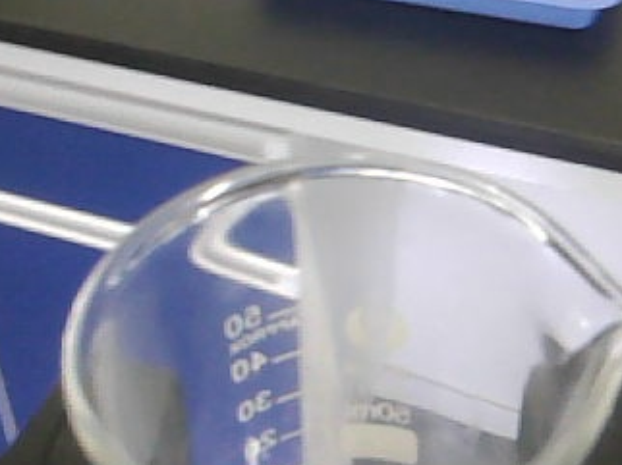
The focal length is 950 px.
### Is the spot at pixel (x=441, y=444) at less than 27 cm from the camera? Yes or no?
Yes.

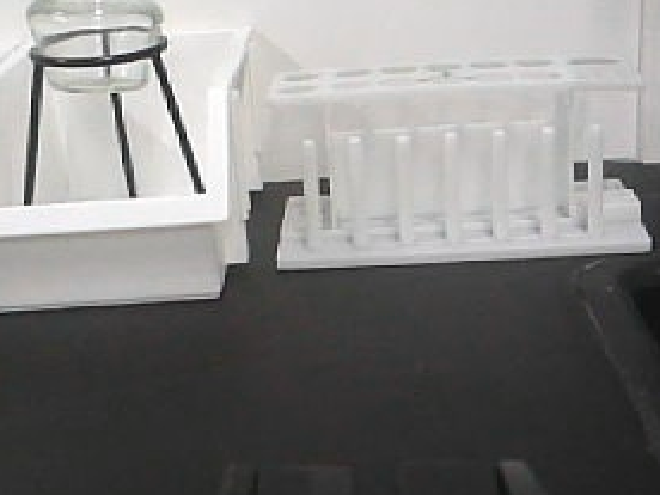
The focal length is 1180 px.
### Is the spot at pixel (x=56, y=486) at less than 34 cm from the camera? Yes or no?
No.

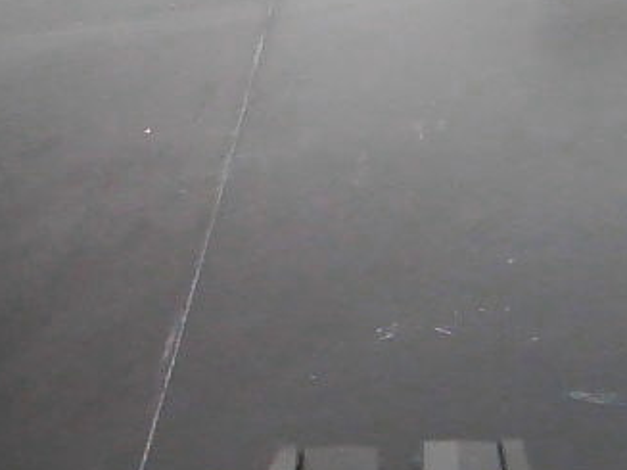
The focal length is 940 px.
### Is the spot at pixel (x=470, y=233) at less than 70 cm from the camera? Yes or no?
Yes.

